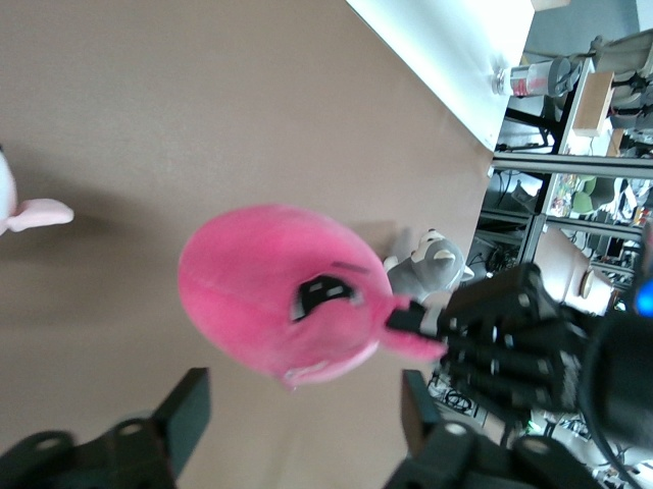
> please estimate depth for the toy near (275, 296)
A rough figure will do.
13 inches
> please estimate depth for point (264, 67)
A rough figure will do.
22 inches
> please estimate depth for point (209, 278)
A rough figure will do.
13 inches
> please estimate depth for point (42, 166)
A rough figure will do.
16 inches
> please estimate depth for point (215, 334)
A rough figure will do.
13 inches
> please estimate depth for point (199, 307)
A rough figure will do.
13 inches
